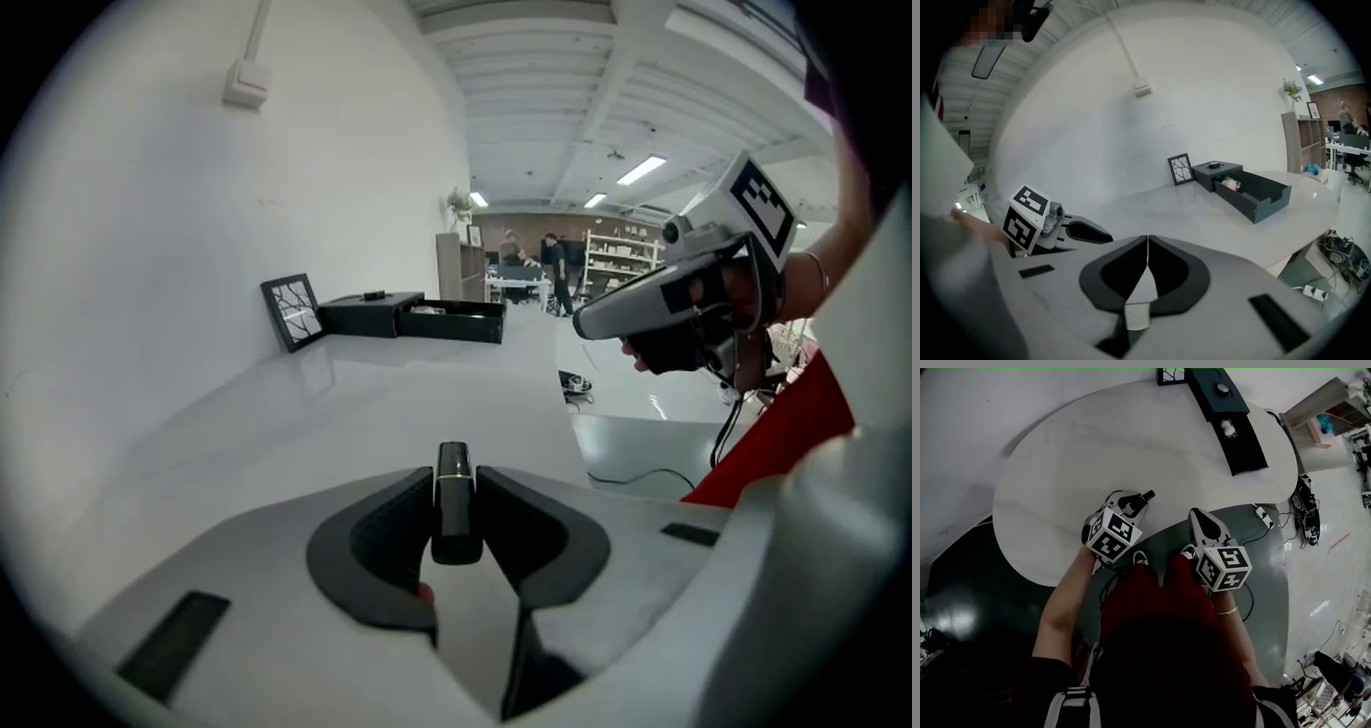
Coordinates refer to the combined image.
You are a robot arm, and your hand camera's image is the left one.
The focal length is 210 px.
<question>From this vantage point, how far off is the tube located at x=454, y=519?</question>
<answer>Approximately 87 millimetres.</answer>
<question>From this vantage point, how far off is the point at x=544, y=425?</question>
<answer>Approximately 199 millimetres.</answer>
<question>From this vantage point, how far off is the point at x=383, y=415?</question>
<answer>Approximately 222 millimetres.</answer>
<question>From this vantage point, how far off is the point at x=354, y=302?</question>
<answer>Approximately 434 millimetres.</answer>
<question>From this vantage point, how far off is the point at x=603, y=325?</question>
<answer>Approximately 128 millimetres.</answer>
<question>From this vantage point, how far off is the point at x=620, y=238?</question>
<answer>Approximately 3858 millimetres.</answer>
